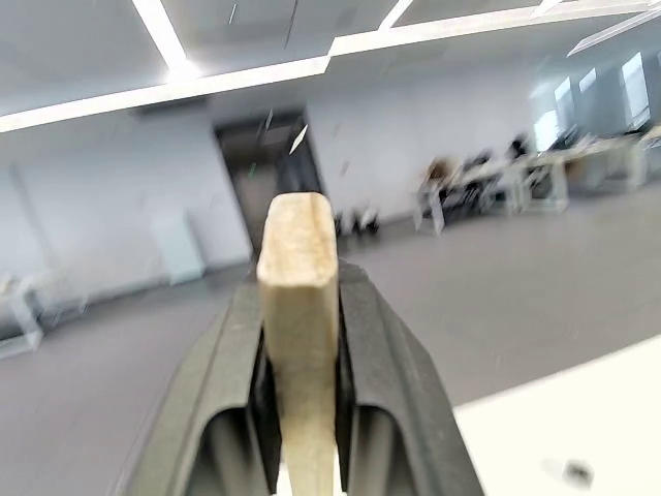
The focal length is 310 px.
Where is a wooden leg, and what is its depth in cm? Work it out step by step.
Location: (300, 341)
Endpoints: (264, 343), (337, 343)
Span in the image = 337 - 264 = 73 px
Physical span ~ 1.5 cm
Distance = focal length * physical span / span in the image = 310 * 1.5 / 73 = 6.4 cm
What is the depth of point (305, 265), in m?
0.062
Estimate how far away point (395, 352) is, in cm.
6.0
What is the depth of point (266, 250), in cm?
6.5
